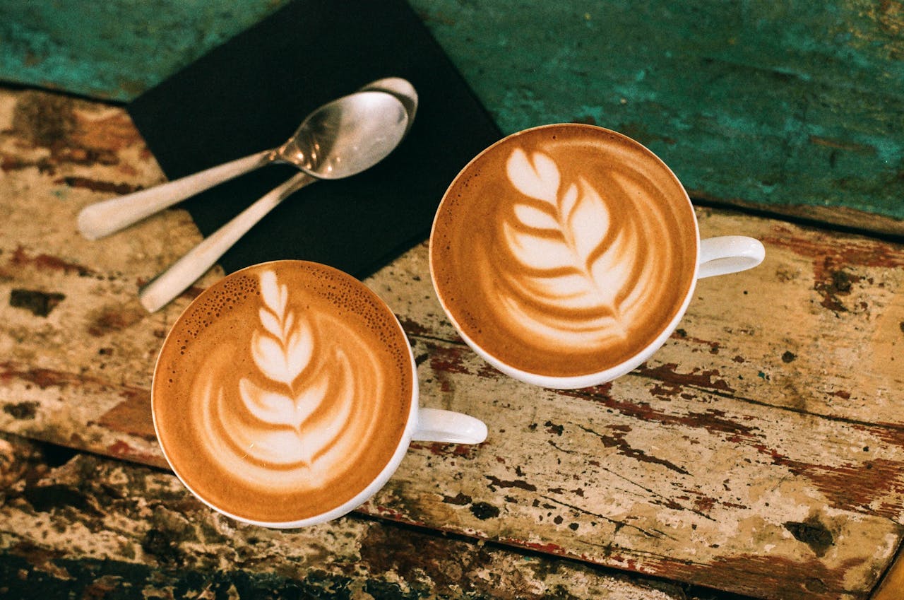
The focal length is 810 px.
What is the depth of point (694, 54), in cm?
35.1
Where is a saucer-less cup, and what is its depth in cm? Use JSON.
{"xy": [292, 396], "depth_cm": 29.0}
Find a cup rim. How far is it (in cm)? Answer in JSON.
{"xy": [593, 374], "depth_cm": 27.2}
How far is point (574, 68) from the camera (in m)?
0.35
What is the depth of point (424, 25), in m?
0.36
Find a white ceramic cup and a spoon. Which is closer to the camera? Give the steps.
White ceramic cup: at (412, 432), depth ≈ 29.0 cm
Spoon: at (210, 177), depth ≈ 33.7 cm
Comparison: 29.0 < 33.7
Closer: white ceramic cup
